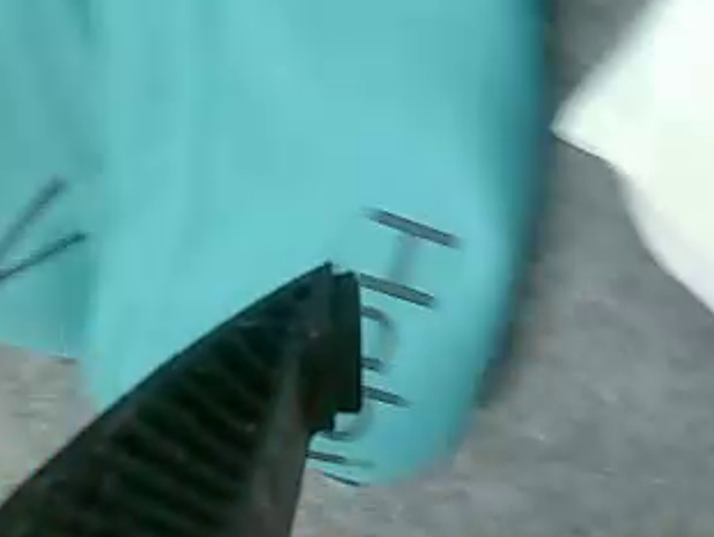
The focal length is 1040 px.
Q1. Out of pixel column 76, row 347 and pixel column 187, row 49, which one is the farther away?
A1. pixel column 76, row 347

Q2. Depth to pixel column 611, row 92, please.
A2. 6.6 inches

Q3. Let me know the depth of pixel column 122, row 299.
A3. 9.0 inches

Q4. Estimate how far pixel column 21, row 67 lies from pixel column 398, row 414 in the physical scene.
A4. 4.3 inches

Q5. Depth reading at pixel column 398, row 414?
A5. 9.1 inches

